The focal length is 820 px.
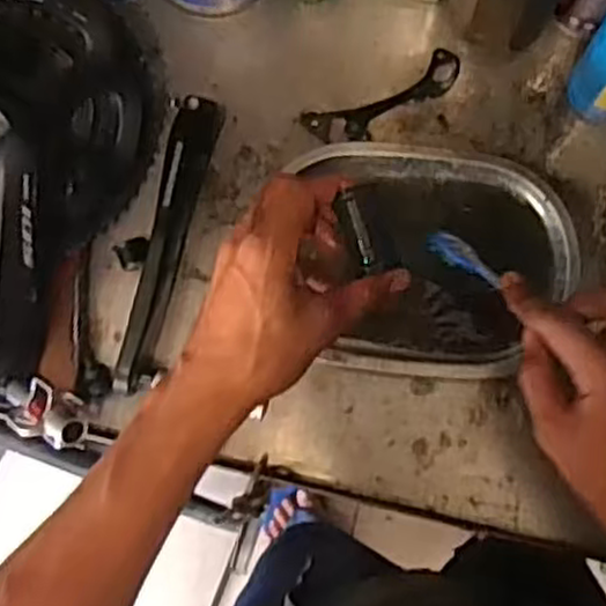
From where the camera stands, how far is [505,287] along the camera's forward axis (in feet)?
1.589

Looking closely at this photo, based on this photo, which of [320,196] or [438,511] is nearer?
[320,196]

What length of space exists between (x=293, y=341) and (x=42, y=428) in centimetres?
16.5

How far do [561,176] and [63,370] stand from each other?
1.227ft

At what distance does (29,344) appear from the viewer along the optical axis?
22.05 inches

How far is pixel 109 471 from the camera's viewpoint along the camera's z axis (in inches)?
17.08

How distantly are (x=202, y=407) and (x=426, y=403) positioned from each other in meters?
0.188

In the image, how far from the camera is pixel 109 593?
0.416 meters

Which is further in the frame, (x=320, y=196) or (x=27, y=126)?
(x=27, y=126)

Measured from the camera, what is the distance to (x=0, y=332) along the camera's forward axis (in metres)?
0.543

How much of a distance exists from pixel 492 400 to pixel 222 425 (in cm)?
20.9

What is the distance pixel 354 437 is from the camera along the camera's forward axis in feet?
1.851

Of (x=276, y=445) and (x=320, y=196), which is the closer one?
(x=320, y=196)

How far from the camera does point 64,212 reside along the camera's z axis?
22.11 inches

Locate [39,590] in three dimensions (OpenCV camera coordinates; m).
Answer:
(-0.119, 0.128, 0.406)

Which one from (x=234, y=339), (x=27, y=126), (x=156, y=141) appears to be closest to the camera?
(x=234, y=339)

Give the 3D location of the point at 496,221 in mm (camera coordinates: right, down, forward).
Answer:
(137, -58, 568)

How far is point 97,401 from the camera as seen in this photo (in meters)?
0.573

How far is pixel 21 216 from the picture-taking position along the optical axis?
1.754ft

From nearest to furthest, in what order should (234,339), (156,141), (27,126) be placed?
(234,339), (27,126), (156,141)

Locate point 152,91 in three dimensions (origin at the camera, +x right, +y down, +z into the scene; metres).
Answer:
(-0.109, -0.153, 0.583)

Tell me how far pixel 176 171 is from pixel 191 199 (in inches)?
1.16

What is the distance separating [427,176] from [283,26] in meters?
0.170
